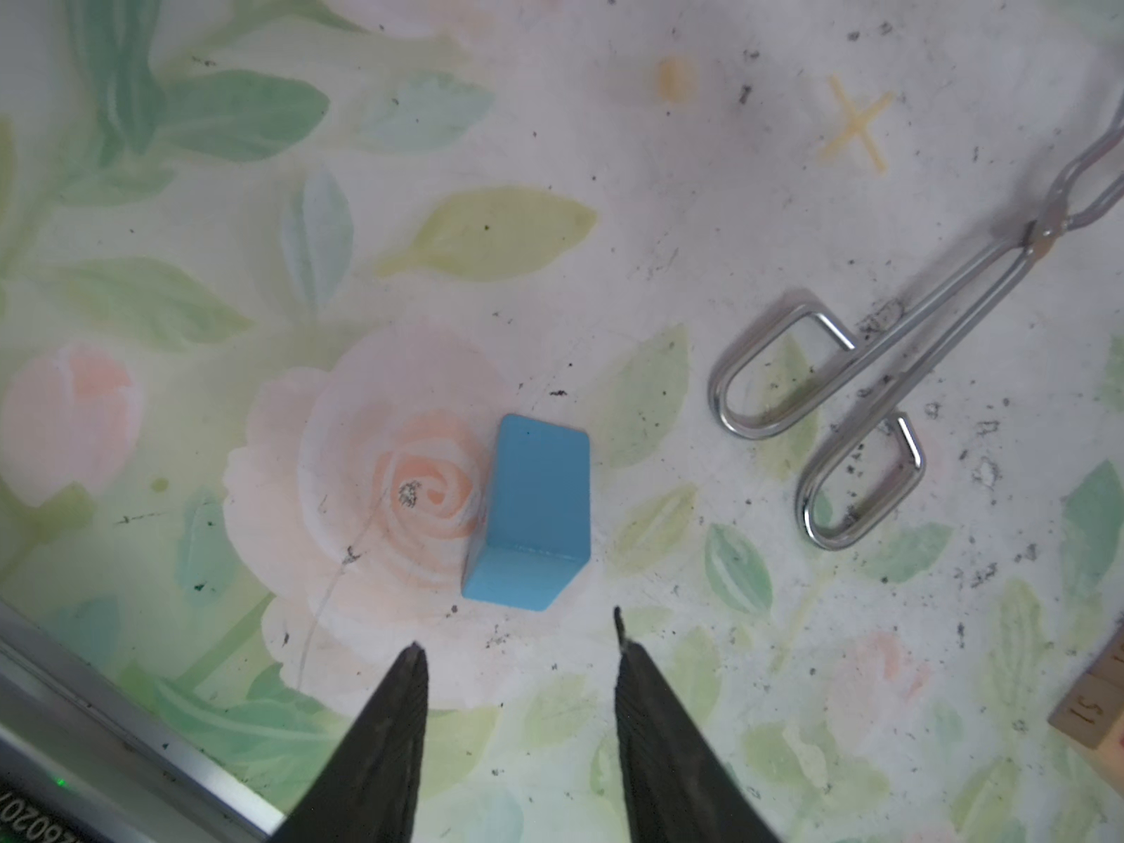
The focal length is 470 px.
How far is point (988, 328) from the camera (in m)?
0.167
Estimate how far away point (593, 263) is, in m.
0.145
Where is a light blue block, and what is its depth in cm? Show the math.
Location: (531, 511)
Endpoints: (486, 505), (590, 531)
Span in the image = sqrt((590 - 486)^2 + (531 - 505)^2) = 107 px
True span ≈ 2.9 cm
Depth = focal length * true span / span in the image = 470 * 2.9 / 107 = 12.7 cm
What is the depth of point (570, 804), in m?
0.161
